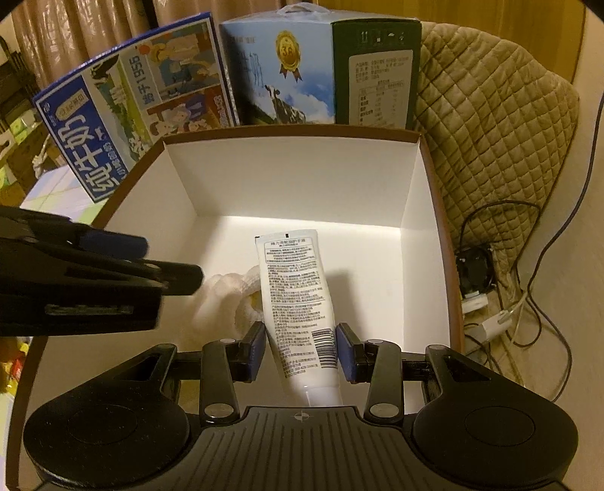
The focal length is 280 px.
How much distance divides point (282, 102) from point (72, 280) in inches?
12.30

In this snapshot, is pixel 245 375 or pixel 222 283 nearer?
pixel 245 375

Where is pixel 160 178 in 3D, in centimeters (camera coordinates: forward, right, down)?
(25.1, -14.0, -8.3)

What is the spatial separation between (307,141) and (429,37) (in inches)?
11.07

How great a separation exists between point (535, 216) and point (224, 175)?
2.040ft

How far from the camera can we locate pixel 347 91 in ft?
0.744

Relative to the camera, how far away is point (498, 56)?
26.8 cm

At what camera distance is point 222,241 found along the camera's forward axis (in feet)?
1.001

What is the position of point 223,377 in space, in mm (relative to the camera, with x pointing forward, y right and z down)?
(73, -22, 32)

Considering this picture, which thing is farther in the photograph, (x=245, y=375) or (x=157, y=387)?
(x=245, y=375)

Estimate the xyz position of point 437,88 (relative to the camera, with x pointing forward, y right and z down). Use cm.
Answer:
(33.4, 20.6, -26.1)

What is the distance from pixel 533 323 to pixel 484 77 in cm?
52.8

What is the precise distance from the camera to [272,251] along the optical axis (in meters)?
0.174

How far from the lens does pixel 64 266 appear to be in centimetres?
7.2

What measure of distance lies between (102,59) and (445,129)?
0.506m

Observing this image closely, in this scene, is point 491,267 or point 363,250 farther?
point 491,267

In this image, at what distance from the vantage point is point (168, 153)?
25.4 cm

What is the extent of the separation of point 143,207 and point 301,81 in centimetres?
19.9

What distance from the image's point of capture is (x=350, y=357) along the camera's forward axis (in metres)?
0.101

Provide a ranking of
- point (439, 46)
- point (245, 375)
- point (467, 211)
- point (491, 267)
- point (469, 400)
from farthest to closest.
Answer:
1. point (491, 267)
2. point (467, 211)
3. point (439, 46)
4. point (245, 375)
5. point (469, 400)

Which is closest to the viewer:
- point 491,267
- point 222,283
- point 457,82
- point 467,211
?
point 222,283

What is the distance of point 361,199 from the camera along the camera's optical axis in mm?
272

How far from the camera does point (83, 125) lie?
0.282 m
